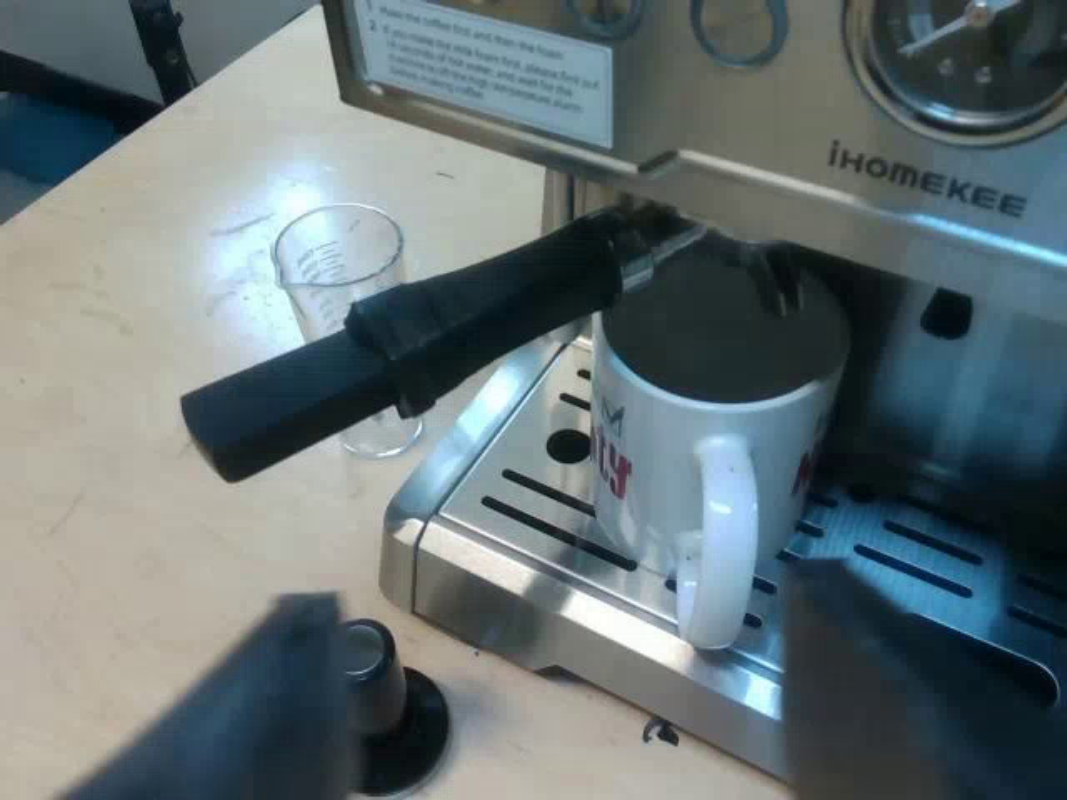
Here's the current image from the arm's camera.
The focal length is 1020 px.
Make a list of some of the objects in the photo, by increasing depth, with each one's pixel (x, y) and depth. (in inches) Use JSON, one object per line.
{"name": "black portafilter", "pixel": [309, 705], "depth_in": 4.2}
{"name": "silver espresso machine", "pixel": [911, 155], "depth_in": 7.9}
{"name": "black portafilter", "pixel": [404, 347], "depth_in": 9.8}
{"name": "white mug", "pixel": [711, 409], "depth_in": 11.7}
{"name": "black coffee tamper", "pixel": [399, 722], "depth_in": 14.4}
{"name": "clear measuring glass", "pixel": [327, 259], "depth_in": 16.9}

